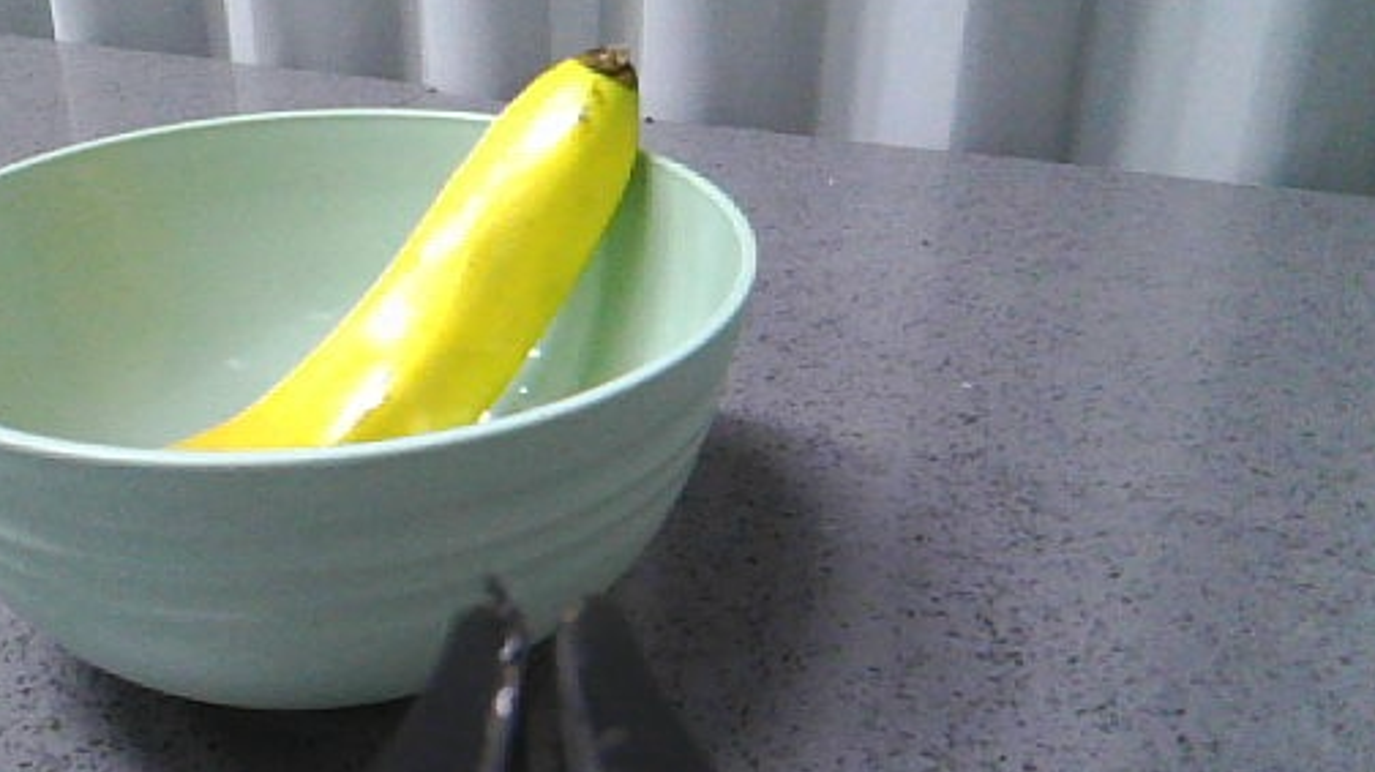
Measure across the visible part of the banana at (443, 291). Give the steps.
Physical size ≈ 4.2 cm
Endpoints: (400, 249), (519, 366)
Apparent size = sqrt((519 - 400)^2 + (366 - 249)^2) = 167 px
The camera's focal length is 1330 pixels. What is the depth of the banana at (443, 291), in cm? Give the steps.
Distance from the camera = focal length * physical size / apparent size = 1330 * 4.2 / 167 = 33.4 cm
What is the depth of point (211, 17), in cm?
81.1
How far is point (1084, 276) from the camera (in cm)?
51.7
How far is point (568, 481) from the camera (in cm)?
23.4
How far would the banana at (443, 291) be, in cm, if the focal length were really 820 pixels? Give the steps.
Distance from the camera = focal length * physical size / apparent size = 820 * 4.2 / 167 = 20.6 cm
